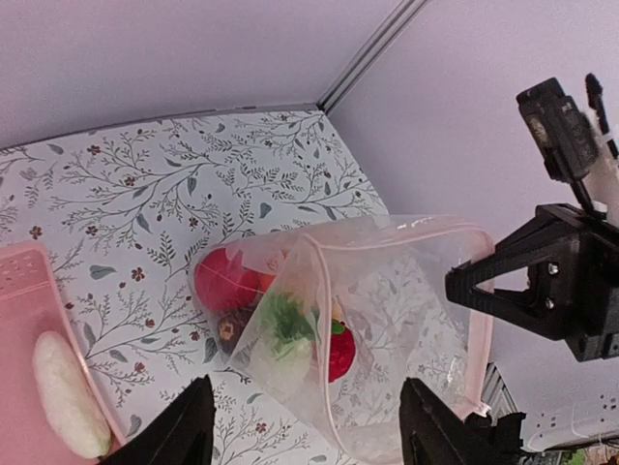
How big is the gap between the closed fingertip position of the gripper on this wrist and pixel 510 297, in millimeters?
146

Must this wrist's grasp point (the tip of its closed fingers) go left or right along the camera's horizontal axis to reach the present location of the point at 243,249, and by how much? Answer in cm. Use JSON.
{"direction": "left", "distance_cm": 6.3}

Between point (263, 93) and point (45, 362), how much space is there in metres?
0.571

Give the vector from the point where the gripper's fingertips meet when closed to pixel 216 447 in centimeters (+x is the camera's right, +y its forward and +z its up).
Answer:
(-10.3, 21.4, -19.6)

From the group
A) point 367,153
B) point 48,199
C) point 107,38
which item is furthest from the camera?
point 367,153

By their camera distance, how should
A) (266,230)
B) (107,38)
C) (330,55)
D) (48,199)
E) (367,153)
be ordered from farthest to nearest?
(367,153)
(330,55)
(266,230)
(48,199)
(107,38)

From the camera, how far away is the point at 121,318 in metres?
0.324

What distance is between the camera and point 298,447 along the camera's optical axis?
35.5 centimetres

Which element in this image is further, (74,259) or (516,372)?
(516,372)

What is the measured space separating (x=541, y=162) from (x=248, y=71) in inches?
21.21

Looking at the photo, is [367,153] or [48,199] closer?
[48,199]

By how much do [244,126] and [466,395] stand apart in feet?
1.728

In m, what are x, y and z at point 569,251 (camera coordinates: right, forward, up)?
(0.134, 0.132, -0.012)

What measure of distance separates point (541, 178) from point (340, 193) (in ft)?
1.236

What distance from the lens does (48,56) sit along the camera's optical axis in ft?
0.879

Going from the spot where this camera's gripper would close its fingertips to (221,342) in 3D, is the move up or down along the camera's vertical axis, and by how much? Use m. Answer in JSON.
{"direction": "down", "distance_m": 0.080}

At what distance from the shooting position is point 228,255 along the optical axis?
1.101 feet

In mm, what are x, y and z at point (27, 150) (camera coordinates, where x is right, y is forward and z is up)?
(-380, 330, 106)

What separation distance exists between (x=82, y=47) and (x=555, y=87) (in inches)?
17.87

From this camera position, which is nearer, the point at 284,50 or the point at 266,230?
the point at 266,230

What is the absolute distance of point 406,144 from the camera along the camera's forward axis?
0.654 m

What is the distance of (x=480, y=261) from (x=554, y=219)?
0.053m

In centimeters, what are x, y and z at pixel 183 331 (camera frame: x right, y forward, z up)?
(-14.4, 35.6, -12.1)

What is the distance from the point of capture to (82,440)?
0.667 feet

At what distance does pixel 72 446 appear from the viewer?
0.198 m

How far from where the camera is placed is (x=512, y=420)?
0.412 meters

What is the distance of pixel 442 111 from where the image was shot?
57.7 centimetres
